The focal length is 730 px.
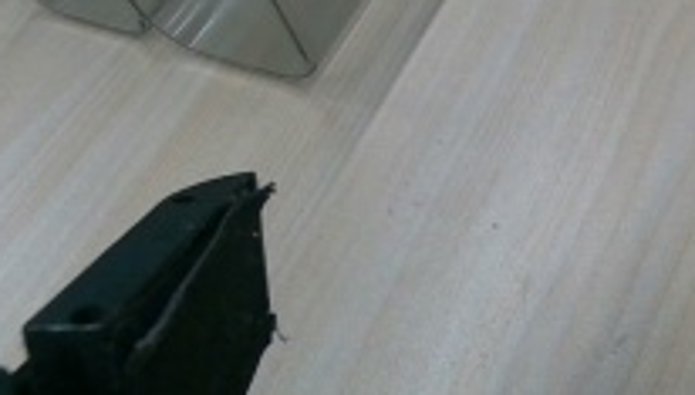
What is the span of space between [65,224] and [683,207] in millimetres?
157

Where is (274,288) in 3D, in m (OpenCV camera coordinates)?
(-0.016, 0.021, 0.178)

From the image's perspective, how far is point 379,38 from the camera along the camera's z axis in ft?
0.68

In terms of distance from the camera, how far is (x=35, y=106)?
0.24m

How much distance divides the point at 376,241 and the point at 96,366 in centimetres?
11.1

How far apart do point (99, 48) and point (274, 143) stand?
0.08 metres

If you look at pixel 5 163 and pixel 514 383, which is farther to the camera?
pixel 5 163

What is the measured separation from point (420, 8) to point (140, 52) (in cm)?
8.7

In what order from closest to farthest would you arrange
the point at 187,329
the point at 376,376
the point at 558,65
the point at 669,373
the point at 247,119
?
the point at 187,329 < the point at 669,373 < the point at 376,376 < the point at 558,65 < the point at 247,119

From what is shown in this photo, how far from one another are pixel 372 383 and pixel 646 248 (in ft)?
0.21

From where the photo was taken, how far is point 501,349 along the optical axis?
15.3 centimetres

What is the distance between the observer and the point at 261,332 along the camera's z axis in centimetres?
9.8

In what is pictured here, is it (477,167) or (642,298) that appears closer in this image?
(642,298)

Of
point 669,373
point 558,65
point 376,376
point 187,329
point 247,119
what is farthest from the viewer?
point 247,119

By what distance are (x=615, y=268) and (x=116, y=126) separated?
14.5 centimetres

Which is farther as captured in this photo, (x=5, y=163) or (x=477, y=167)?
(x=5, y=163)

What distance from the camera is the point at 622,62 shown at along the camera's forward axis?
0.584ft

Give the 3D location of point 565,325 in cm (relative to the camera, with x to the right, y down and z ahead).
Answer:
(4.6, 2.7, 15.1)

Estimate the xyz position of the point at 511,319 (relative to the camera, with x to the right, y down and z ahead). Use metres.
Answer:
(0.035, 0.026, 0.155)

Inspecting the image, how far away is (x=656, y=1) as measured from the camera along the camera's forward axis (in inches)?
7.26

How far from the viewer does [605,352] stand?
0.14m

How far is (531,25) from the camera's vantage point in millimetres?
194

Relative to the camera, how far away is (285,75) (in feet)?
0.69
